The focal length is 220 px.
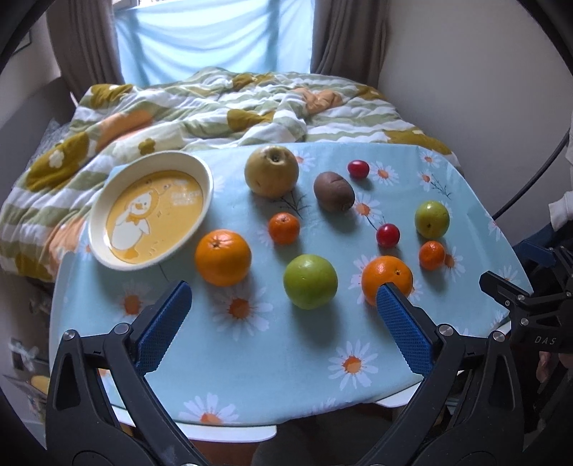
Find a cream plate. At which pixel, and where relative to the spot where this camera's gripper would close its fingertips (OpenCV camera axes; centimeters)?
(206, 172), offset (-10.5, -9.7, 14.6)

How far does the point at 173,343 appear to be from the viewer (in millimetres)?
182

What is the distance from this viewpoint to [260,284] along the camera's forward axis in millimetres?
230

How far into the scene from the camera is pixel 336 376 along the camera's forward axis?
0.17m

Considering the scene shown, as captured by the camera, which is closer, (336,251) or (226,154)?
(336,251)

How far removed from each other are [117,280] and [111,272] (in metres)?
0.02

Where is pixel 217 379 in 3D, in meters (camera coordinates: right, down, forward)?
(-0.066, 0.156, 0.165)

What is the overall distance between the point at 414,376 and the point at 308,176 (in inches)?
12.07

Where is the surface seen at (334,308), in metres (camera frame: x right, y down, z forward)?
(0.052, 0.094, 0.216)

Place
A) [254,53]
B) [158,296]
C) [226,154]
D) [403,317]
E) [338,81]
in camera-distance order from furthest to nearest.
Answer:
1. [254,53]
2. [338,81]
3. [226,154]
4. [158,296]
5. [403,317]

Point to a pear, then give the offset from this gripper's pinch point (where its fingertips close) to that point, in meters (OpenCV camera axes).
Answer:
(270, 171), offset (-0.017, -0.092, 0.130)

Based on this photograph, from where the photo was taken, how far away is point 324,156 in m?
0.36

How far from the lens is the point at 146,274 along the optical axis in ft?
0.74

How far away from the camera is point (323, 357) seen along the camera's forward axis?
0.607 ft

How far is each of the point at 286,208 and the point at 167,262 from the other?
16.8 centimetres

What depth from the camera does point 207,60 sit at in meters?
1.11

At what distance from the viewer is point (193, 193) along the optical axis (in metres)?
0.29

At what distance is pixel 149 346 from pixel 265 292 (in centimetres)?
16.8

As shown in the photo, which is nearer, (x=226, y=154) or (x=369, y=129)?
(x=226, y=154)

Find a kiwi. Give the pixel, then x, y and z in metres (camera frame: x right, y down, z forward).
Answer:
(333,190), at (0.061, -0.035, 0.269)
